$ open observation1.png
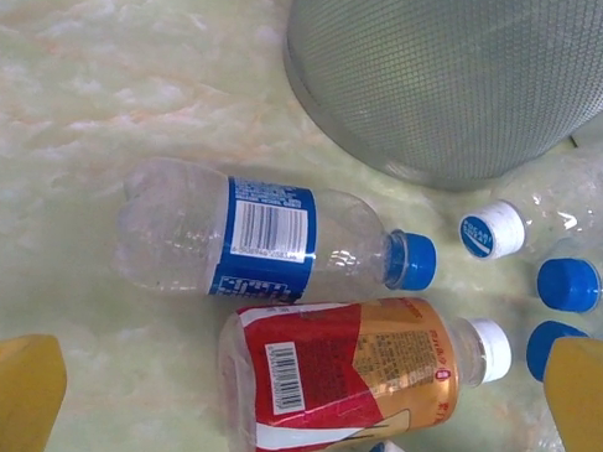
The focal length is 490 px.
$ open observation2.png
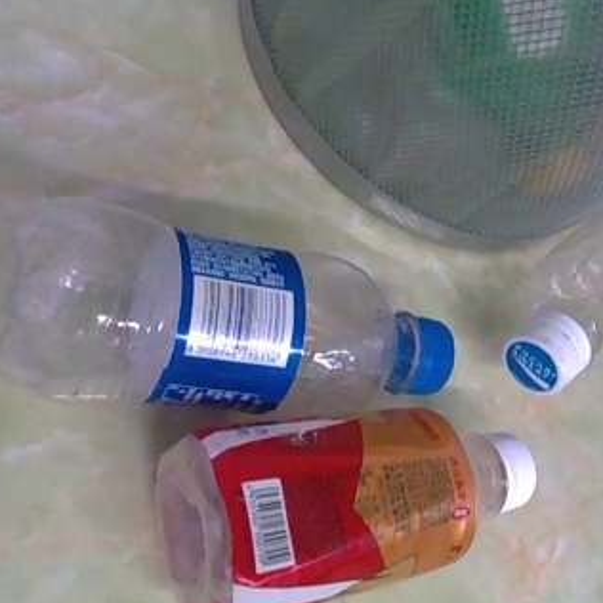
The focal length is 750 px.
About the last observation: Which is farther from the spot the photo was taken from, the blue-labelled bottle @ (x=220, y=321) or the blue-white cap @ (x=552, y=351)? The blue-white cap
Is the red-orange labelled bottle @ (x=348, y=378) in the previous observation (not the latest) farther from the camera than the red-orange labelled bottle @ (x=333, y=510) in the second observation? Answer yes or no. No
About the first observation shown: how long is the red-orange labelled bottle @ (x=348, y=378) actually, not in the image 0.136 metres
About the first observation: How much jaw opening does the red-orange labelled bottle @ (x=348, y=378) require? 0.053 metres
